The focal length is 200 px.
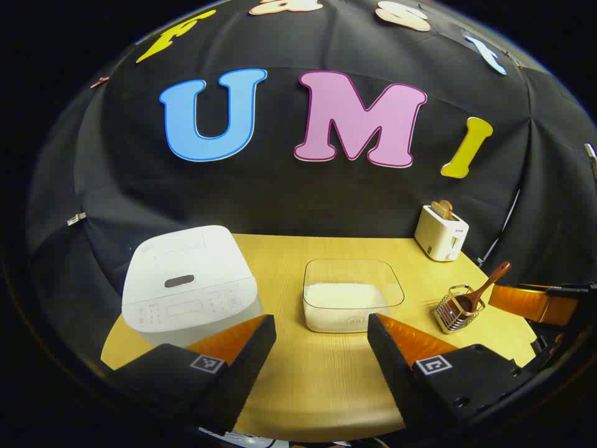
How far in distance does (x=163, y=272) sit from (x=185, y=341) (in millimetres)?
135

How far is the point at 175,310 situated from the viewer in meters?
0.205

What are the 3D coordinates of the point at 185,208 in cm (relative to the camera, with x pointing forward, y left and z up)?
(63.5, 40.6, 6.4)

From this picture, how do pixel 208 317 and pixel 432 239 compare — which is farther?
pixel 432 239

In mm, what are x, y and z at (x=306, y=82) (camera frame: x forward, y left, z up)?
(386, -4, 406)

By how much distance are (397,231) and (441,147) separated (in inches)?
15.36

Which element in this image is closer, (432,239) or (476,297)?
(476,297)

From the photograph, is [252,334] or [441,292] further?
[441,292]

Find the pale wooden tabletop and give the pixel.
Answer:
[324, 386]

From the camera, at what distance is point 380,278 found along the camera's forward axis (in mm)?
440

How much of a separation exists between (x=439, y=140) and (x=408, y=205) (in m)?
0.280

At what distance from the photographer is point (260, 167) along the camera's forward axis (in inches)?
21.47

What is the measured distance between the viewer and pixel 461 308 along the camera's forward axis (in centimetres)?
26.3

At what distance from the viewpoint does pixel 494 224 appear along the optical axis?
510 mm

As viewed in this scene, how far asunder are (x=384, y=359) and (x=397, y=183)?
0.600 m

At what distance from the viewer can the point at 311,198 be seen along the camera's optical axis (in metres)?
0.616

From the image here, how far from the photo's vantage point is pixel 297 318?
0.404 meters

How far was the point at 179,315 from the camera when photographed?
7.84 inches
